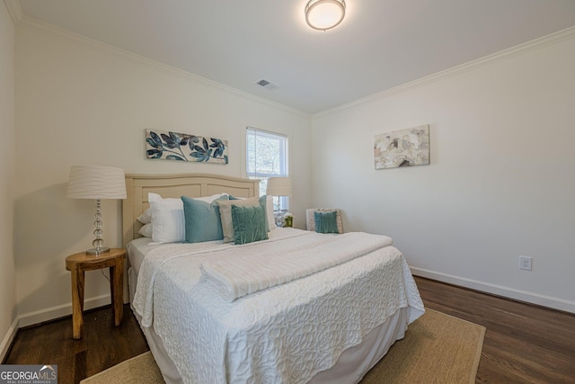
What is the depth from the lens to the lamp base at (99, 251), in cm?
193.0
